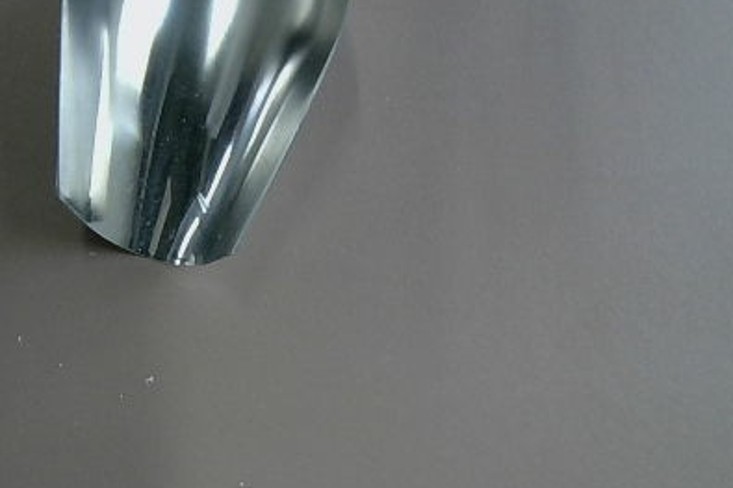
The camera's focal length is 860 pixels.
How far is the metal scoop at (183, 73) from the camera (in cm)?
29.9
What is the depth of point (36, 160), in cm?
33.1
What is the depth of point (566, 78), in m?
0.33
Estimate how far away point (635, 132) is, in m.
0.33
